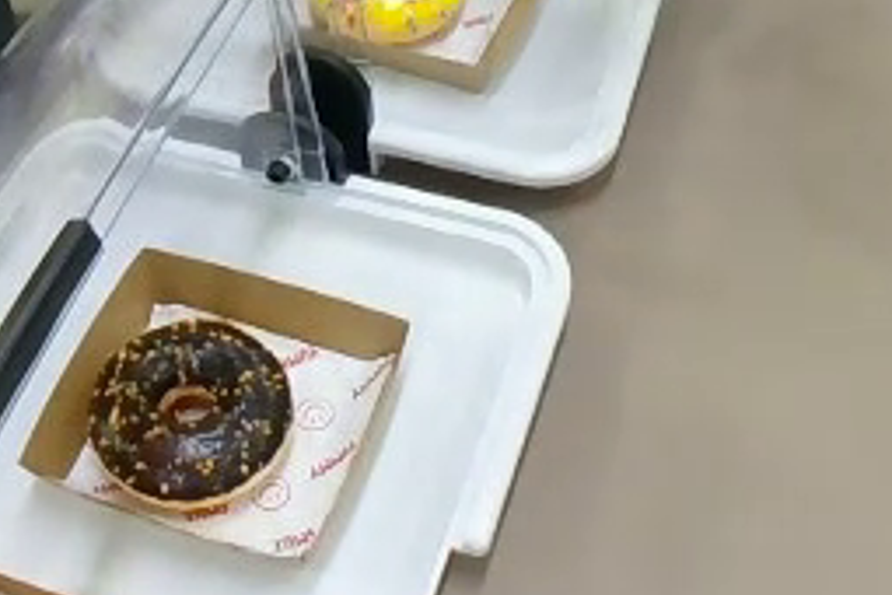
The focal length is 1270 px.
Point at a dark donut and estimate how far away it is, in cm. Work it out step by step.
Pixel: (190, 421)
Endpoints: (119, 483), (258, 345)
Apparent size = √((258 - 119)² + (483 - 345)²) = 196 px
Real size ≈ 9.0 cm
Distance from the camera = focal length × real size / apparent size = 1270 × 9.0 / 196 = 58.3 cm
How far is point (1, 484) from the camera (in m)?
0.56
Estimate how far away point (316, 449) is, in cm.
57.0
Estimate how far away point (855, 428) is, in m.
0.58
